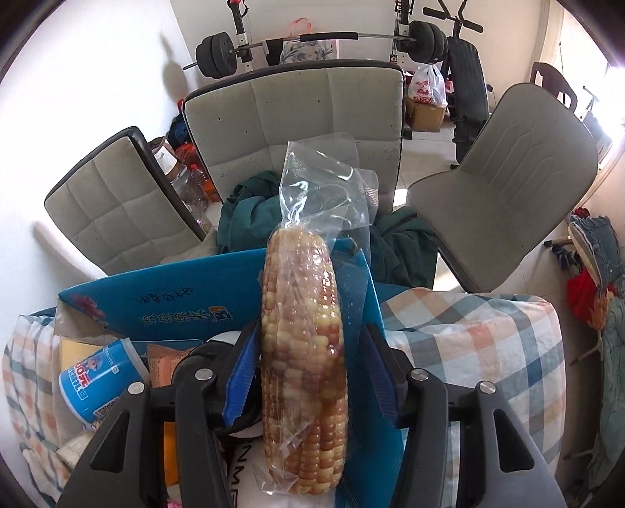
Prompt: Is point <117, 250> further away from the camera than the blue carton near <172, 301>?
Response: yes

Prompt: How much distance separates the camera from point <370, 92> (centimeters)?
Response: Depth: 30.2 centimeters.

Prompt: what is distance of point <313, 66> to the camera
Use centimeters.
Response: That's 27.3 centimeters.

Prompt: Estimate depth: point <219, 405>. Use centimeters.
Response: It's about 6.2 centimeters away.

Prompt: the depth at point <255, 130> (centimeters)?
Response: That's 36.4 centimeters.

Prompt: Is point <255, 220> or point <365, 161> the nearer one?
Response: The nearer one is point <255, 220>.

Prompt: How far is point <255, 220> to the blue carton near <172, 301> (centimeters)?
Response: About 22.1 centimeters apart.

